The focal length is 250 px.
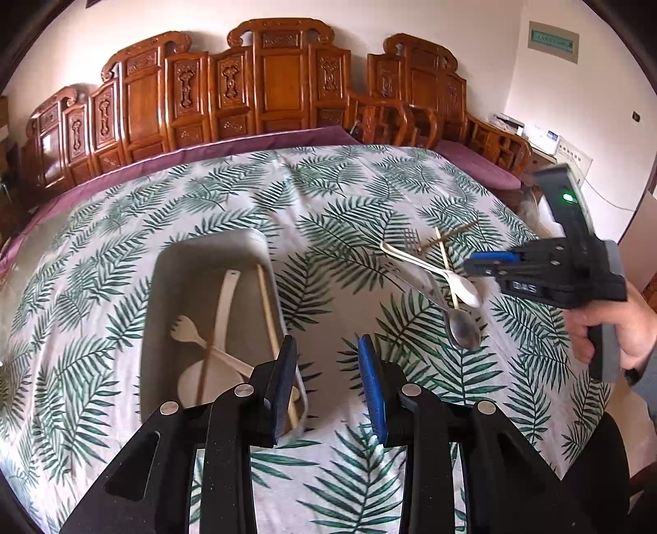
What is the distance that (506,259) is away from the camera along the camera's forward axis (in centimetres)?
21.2

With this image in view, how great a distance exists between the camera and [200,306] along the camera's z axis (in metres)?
0.24

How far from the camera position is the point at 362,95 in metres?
0.90

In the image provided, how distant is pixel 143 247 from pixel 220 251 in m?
0.17

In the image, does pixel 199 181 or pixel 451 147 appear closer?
pixel 199 181

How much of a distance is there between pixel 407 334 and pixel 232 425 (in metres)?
0.21

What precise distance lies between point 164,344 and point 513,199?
4.785 ft

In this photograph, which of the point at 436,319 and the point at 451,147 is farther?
the point at 451,147

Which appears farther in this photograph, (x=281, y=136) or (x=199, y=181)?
(x=281, y=136)

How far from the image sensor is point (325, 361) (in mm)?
221

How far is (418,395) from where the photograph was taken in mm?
75

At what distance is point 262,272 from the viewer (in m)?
0.28

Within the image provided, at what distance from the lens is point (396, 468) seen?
155 mm

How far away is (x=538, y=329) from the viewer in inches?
9.91

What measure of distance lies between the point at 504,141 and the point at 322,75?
103.7 centimetres

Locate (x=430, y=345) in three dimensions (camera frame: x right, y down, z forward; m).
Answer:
(0.105, 0.067, 0.237)

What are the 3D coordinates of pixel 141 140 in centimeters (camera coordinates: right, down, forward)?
(-91.9, -68.4, 84.7)

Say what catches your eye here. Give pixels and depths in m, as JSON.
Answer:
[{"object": "cream fork", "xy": [193, 333], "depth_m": 0.202}, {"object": "leaf-print tablecloth", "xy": [230, 197], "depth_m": 0.403}, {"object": "grey tray", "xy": [164, 288], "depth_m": 0.222}]
